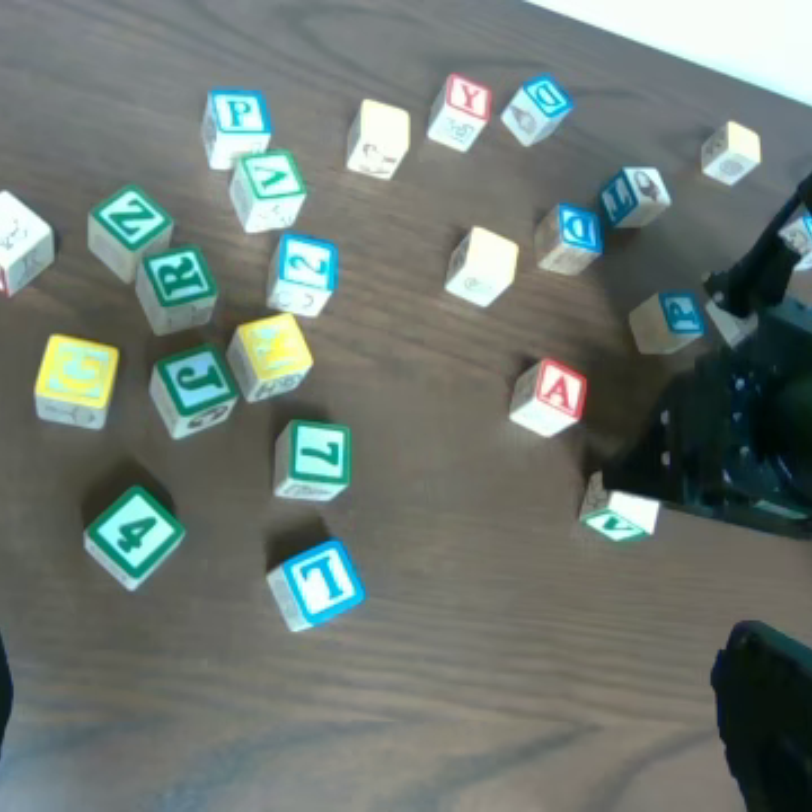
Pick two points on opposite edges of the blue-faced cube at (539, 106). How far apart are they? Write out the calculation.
True span ≈ 4.4 cm
Edge pixels: (513, 134), (560, 86)
Span in the image = √((560 - 513)² + (134 - 86)²) = 67 px
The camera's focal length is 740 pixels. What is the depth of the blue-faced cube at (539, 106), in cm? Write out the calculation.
Distance from the camera = focal length × true span / span in the image = 740 × 4.4 / 67 = 48.6 cm
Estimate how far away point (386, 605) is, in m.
0.364
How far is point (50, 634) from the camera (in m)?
0.310
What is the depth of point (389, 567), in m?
0.372
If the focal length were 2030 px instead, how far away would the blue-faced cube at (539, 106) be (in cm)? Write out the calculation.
Distance from the camera = focal length × true span / span in the image = 2030 × 4.4 / 67 = 133.3 cm
